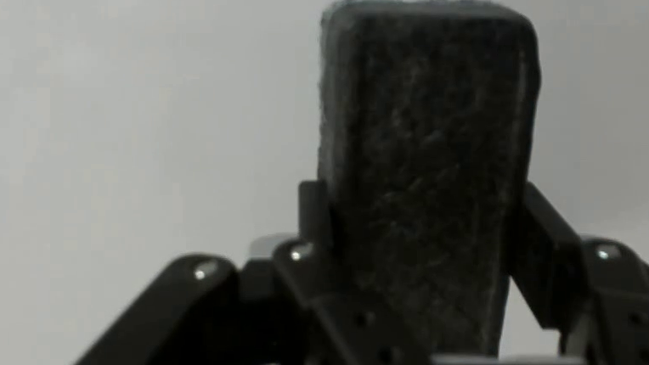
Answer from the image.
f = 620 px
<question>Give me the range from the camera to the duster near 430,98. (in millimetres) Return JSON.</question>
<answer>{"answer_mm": 149}</answer>
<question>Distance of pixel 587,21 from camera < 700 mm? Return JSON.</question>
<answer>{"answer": true}</answer>
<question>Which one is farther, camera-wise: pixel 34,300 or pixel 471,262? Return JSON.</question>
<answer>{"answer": "pixel 34,300"}</answer>
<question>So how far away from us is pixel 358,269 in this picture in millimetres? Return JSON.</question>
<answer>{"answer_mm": 159}</answer>
